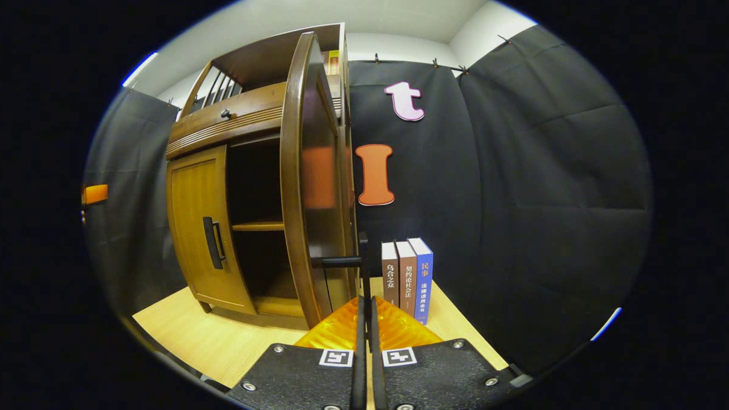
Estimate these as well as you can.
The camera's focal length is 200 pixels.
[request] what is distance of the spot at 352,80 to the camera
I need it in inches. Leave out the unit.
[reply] 37.8
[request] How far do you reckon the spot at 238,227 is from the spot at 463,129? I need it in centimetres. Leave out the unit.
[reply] 119.1
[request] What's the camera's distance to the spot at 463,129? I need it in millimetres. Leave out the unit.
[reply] 954
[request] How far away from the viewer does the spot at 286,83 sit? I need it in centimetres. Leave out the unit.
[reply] 37.4
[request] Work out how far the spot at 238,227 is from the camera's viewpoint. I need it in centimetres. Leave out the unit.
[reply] 41.4
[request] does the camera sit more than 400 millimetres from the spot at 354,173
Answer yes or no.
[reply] yes
